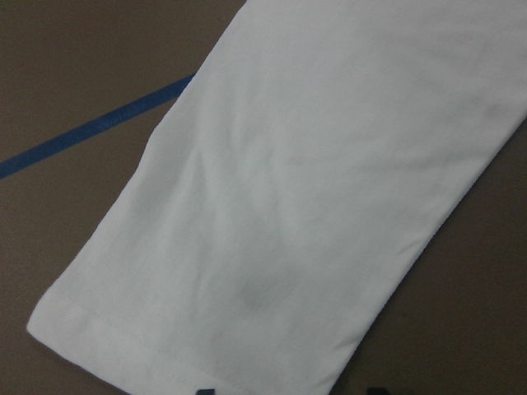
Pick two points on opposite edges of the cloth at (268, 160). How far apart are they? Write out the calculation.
True size ≈ 14.5 cm
Edges: (180, 98), (412, 263)
Size in pixels = √((412 − 180)² + (263 − 98)²) = 285 px
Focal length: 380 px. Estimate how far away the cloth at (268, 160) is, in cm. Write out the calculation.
Distance = focal length × true size ÷ size in pixels = 380 × 14.5 ÷ 285 = 19.3 cm
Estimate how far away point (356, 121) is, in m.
0.20
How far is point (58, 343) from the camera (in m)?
0.17
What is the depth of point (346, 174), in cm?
18.7
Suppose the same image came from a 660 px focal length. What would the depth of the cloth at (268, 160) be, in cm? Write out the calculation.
Distance = focal length × true size ÷ size in pixels = 660 × 14.5 ÷ 285 = 33.6 cm
